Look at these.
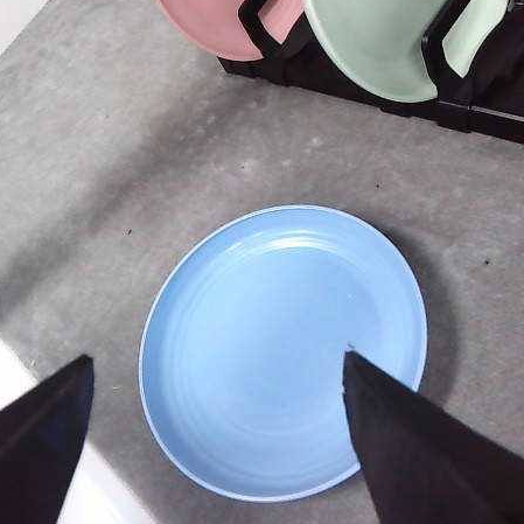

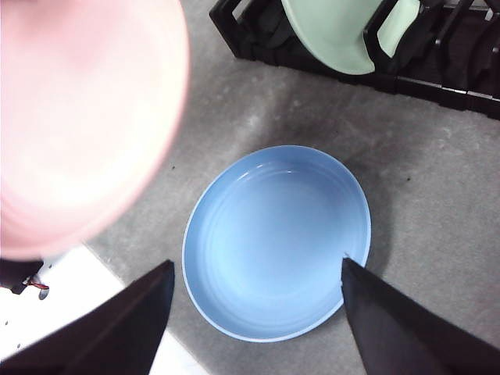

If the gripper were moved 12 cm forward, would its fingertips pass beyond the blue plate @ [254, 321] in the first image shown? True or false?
false
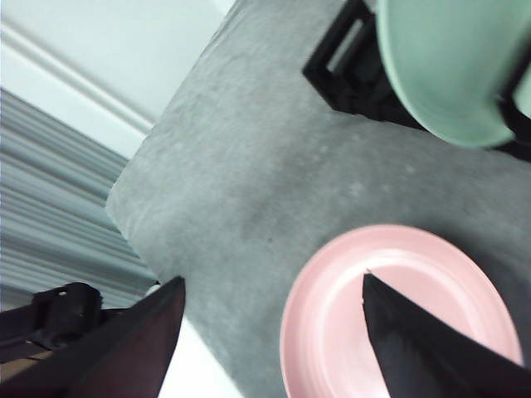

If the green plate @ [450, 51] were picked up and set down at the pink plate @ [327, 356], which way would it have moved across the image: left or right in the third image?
left
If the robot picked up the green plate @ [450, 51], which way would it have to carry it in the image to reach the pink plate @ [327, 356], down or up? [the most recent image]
down
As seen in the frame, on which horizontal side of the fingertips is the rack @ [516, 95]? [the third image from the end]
right
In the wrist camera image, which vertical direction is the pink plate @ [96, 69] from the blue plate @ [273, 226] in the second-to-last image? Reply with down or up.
up
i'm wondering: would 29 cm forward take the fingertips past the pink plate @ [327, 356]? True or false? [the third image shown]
true
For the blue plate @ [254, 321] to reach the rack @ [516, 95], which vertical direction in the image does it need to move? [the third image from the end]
up
